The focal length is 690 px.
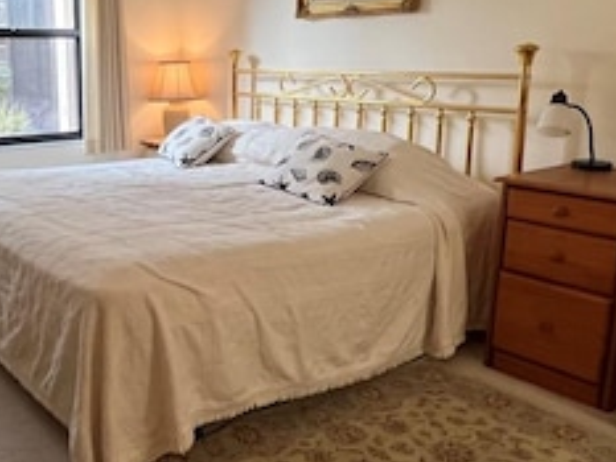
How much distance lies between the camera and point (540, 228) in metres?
2.72

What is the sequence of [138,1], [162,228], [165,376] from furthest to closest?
1. [138,1]
2. [162,228]
3. [165,376]

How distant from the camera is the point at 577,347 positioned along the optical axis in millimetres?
2691

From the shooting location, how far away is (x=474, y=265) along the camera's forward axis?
3.15 metres

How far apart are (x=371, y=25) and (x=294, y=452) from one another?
2381 millimetres

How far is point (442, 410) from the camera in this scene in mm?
2562

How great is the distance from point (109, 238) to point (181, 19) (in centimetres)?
305

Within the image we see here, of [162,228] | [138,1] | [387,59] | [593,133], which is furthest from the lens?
[138,1]

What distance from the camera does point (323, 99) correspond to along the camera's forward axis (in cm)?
403

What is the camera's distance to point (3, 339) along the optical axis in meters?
2.36

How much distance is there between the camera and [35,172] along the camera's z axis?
3341 millimetres

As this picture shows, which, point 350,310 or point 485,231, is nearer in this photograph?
point 350,310

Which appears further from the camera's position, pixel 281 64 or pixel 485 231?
pixel 281 64

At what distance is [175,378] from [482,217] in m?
1.67

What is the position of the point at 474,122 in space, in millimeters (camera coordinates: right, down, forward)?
(732, -512, 3433)

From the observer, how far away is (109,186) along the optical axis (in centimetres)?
311

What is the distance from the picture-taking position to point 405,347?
2.81 metres

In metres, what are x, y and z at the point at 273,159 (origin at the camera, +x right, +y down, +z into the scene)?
(-0.21, -0.37, 3.61)

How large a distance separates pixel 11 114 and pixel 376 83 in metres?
2.33

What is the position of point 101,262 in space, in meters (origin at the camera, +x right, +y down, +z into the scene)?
(-0.63, 0.09, 2.00)

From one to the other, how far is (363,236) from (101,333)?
1077mm

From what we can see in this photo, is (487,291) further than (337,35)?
No

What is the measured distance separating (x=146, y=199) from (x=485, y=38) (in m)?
1.71
